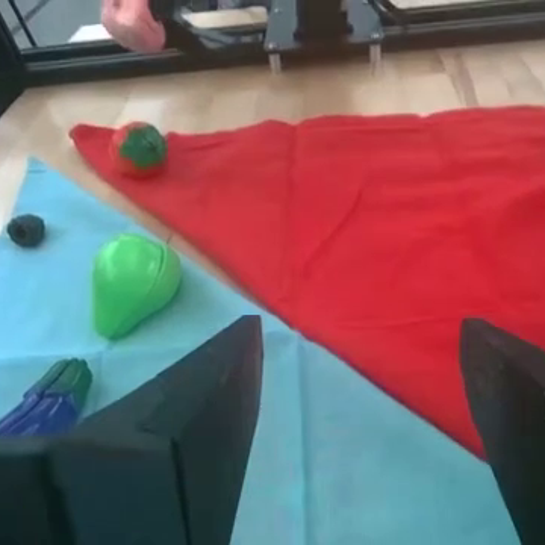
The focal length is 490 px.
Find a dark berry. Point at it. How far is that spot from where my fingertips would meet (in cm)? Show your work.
Where the fingertips would meet: at (360, 353), depth ≈ 10.9 cm
Dark berry: at (26, 227), depth ≈ 35.3 cm
Forward = object depth - fingertip depth = 35.3 - 10.9 = 24.4 cm
Right of the fingertips ≈ -21.7 cm
Down from the fingertips ≈ -4.9 cm
Total distance = √(forward² + right² + down²) = √(24.4² + (-21.7)² + (-4.9)²) = 33.0 cm
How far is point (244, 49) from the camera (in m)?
0.538
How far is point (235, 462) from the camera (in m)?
0.090
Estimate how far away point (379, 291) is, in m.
0.295
